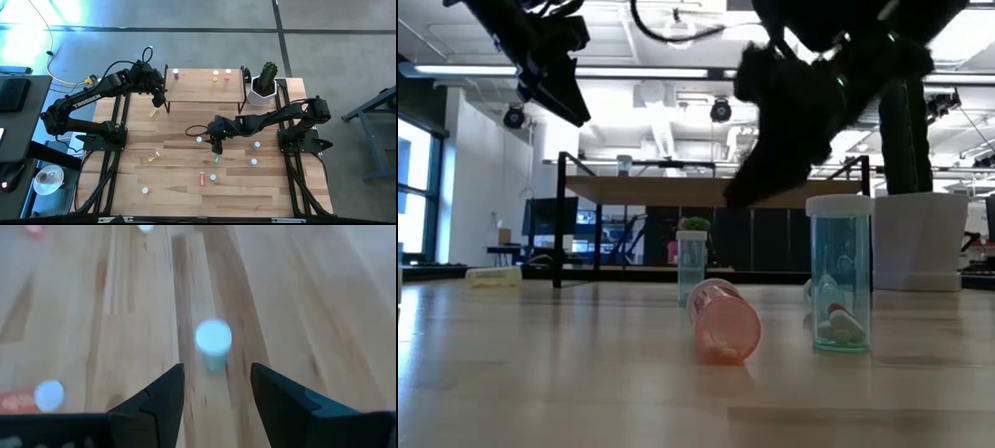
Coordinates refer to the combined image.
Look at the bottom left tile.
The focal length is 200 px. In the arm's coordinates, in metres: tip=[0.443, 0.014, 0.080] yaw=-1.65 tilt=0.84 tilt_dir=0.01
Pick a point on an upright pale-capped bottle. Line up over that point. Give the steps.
Upright pale-capped bottle: pixel (214, 343)
Where the gripper would land: (222, 399)
Offset right in the image ≈ -0.004 m
Offset up in the image ≈ 0.028 m
Image right, in the arm's axes = (cos(yaw), sin(yaw)) = (cos(-1.65), sin(-1.65)) = (-0.079, -0.997)
Image up, in the arm's axes = (-sin(yaw), cos(yaw)) = (0.997, -0.079)
Move = offset right · image right + offset up · image up = -0.004 · (-0.079, -0.997) + 0.028 · (0.997, -0.079) = (0.028, 0.002) m
Target = tip + move = (0.443, 0.014) + (0.028, 0.002) = (0.471, 0.016) m
Length of the move = √(0.028² + 0.002²) = 0.028 m
Already lined up (within 0.02 m)? 0.028 ≥ 0.02, so no
